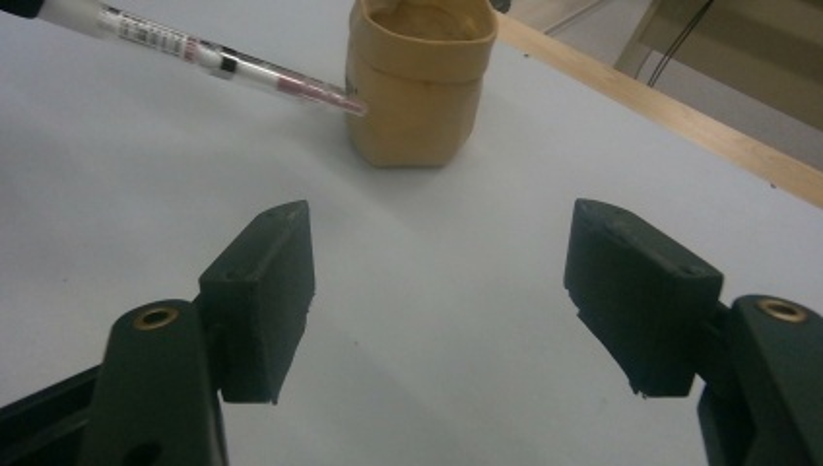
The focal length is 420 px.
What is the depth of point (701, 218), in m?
0.25
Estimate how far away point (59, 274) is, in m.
0.16
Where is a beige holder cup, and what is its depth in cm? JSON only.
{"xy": [422, 41], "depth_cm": 17.0}
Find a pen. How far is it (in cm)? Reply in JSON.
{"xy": [92, 18], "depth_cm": 13.7}
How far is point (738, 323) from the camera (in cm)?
6.4
